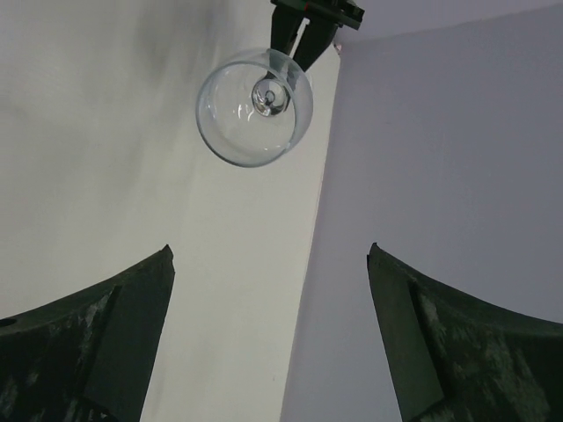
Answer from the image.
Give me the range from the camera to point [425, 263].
635 millimeters

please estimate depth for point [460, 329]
73 millimeters

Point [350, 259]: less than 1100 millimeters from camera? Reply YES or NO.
YES

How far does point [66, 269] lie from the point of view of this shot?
290 millimeters

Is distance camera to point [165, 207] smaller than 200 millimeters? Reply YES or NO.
NO

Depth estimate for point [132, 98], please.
334 millimeters

